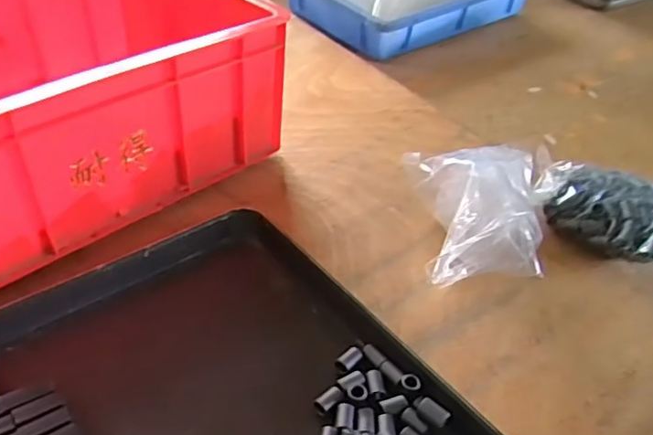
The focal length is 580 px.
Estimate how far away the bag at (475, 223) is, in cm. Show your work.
Endpoints: (471, 147), (471, 277)
Actual size: about 12.2 cm
Size in pixels = 277 - 147 = 130 px
Distance = focal length * actual size / size in pixels = 580 * 12.2 / 130 = 54.4 cm
